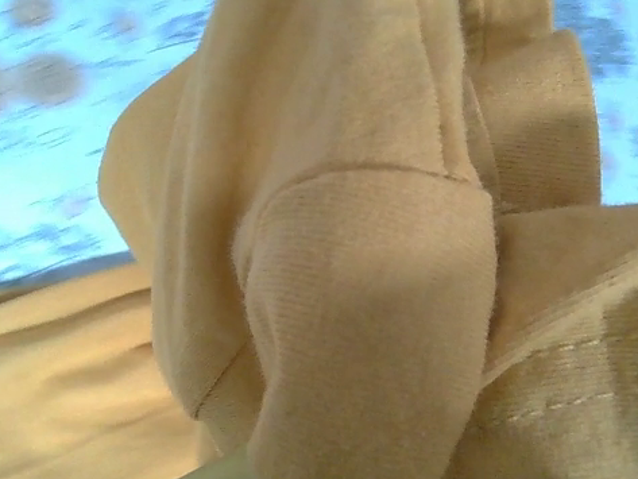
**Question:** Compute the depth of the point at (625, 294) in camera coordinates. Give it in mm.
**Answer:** It's roughly 62 mm from the lens.

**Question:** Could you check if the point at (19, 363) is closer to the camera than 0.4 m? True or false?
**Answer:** true

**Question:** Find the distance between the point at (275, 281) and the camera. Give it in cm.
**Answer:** Maybe 6.0 cm.

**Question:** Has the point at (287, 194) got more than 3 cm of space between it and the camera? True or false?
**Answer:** true

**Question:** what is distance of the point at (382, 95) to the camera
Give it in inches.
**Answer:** I'd say 2.4 in.

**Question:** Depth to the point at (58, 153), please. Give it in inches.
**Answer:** It's 10.7 in away.

